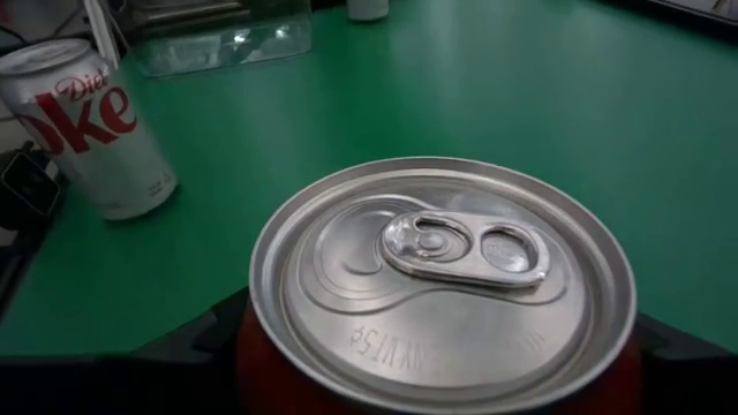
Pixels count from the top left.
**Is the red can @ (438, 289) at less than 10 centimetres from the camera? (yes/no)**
yes

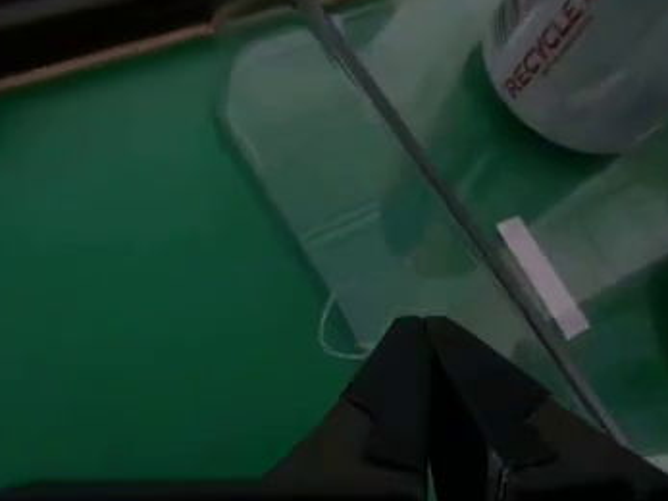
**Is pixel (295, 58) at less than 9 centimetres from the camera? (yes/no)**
no

